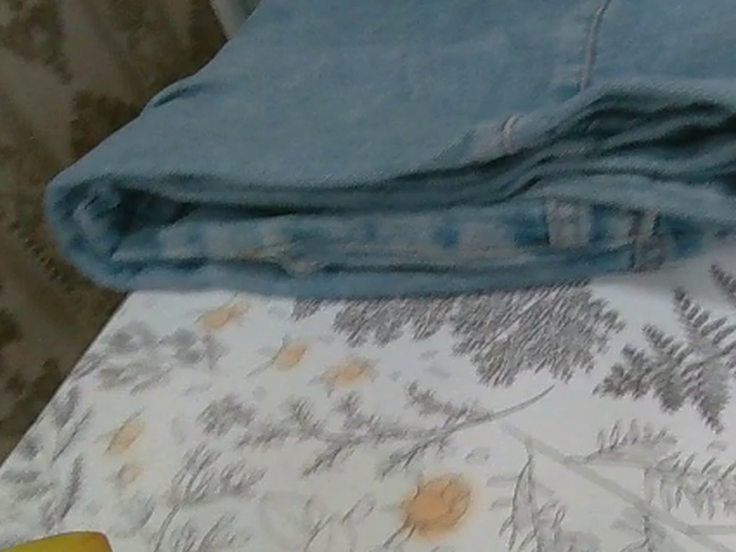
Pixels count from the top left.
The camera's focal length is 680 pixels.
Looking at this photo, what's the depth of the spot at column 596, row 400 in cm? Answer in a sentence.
Measured from the camera, the spot at column 596, row 400 is 21.1 centimeters away.
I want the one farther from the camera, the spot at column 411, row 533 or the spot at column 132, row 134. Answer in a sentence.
Of the pair the spot at column 411, row 533 and the spot at column 132, row 134, the one farther out is the spot at column 132, row 134.
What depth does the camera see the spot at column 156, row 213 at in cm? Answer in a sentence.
The spot at column 156, row 213 lies at roughly 31.7 centimeters from the camera.
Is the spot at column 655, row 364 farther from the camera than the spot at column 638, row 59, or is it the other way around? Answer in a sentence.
Comparing the spot at column 638, row 59 and the spot at column 655, row 364, the more distant object is the spot at column 638, row 59.
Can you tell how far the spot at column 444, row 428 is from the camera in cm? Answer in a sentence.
The distance from the camera to the spot at column 444, row 428 is 22.1 centimeters.
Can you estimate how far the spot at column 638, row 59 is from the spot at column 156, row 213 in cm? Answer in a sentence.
distance from the spot at column 156, row 213 to the spot at column 638, row 59 is roughly 21.8 centimeters
